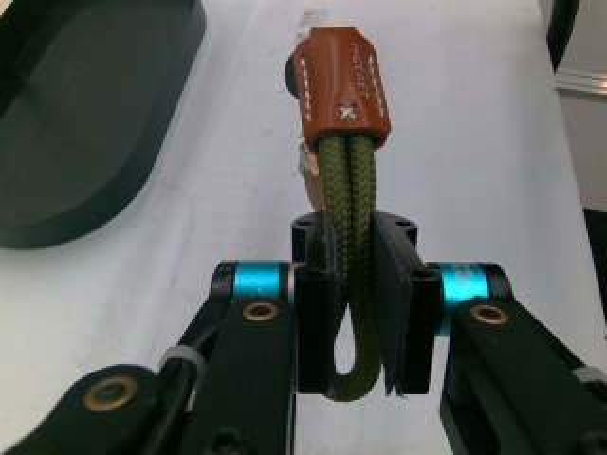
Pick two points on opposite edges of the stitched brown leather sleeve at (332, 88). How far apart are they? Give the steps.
Physical size ≈ 2.0 cm
Edges: (297, 94), (380, 81)
Size in the image = √((380 − 297)² + (94 − 81)²) = 84 px
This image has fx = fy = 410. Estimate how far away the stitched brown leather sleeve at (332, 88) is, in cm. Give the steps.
Distance = focal length × physical size / size in the image = 410 × 2.0 / 84 = 9.8 cm
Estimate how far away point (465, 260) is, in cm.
26.3
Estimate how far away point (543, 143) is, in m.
0.305
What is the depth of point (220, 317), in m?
0.071
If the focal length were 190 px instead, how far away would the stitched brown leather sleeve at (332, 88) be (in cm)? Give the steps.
Distance = focal length × physical size / size in the image = 190 × 2.0 / 84 = 4.5 cm
